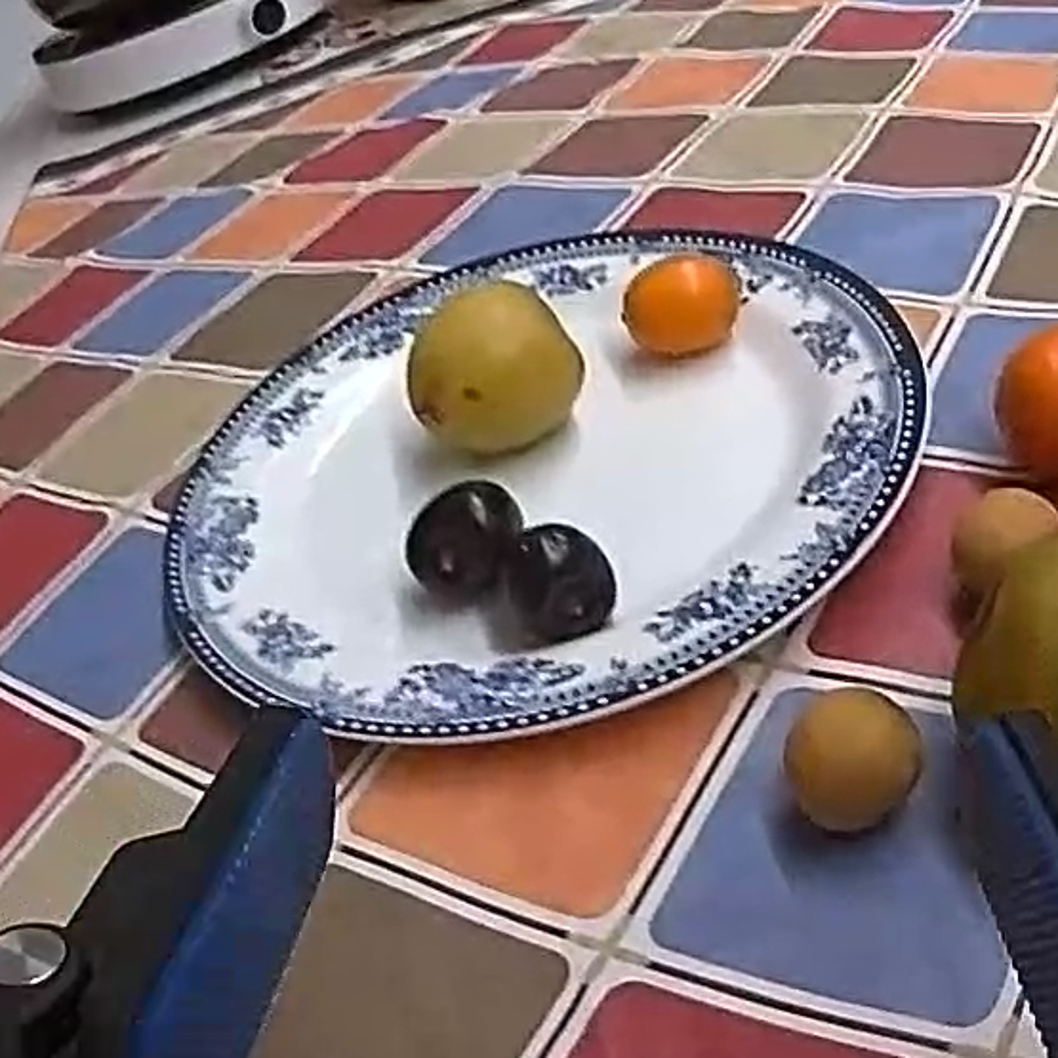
If a grasp were aimed at the exact centre of this view, on which side of the blue-rimmed white plate near (816, 450) would the gripper close, left or right?
left
If both were moved onto an empty tray, which would take up more of its surface, the yellow-green pear or the blue-rimmed white plate near (816, 450)?
the blue-rimmed white plate
Turning the picture 90 degrees clockwise into portrait, which half would hold the blue-rimmed white plate near (816, 450), the bottom or top?
bottom
